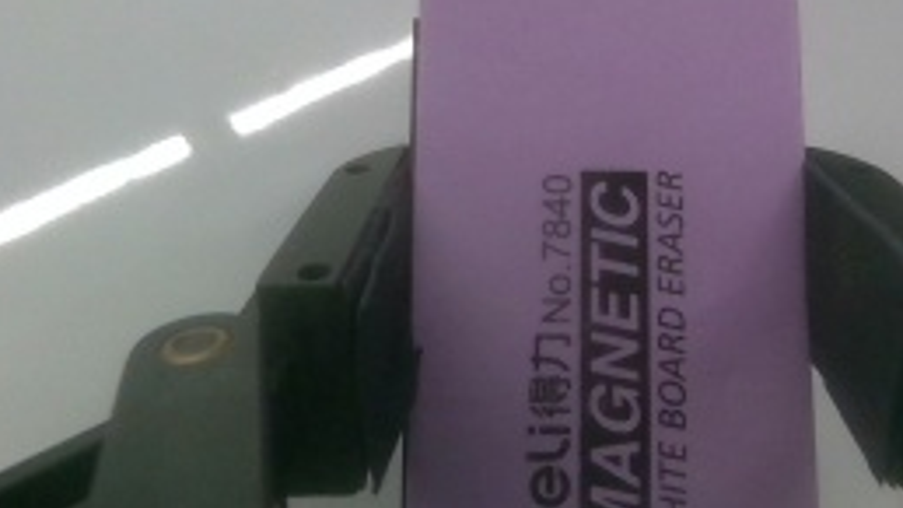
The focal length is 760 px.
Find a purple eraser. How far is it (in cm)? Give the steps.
Pixel: (607, 450)
Edges: (414, 257), (799, 257)
Size in the image = 799 − 414 = 385 px
Real size ≈ 4.8 cm
Depth = focal length × real size ÷ size in the image = 760 × 4.8 ÷ 385 = 9.5 cm
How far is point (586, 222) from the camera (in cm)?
9.4
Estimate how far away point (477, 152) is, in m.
0.10
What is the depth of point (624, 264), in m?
0.09
